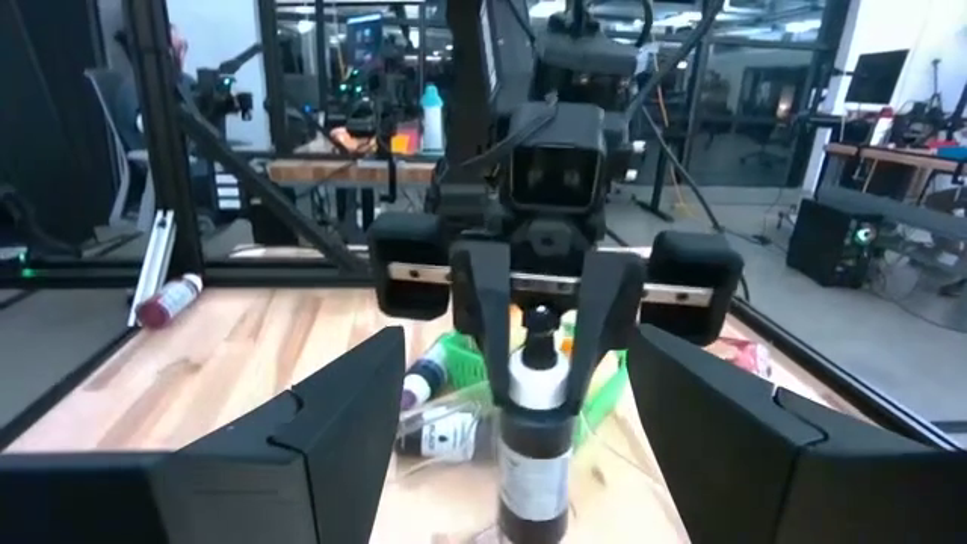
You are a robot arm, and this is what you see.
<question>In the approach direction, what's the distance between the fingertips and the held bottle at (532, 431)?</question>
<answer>To be level with the held bottle at (532, 431), the gripper must still advance 69 mm.</answer>
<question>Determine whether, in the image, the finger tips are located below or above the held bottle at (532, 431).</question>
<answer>The finger tips appear above the held bottle at (532, 431) in the image.</answer>
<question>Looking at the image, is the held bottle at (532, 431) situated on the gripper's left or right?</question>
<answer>Compared with the jaws, the held bottle at (532, 431) is off to the right.</answer>
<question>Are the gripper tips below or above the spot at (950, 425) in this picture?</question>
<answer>The gripper tips appear above the spot at (950, 425) in the picture.</answer>
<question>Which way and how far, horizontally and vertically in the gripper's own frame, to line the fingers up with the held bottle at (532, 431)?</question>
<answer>To line the gripper up with the held bottle at (532, 431) in its own frame, it should move 10 mm to the right and 78 mm down.</answer>
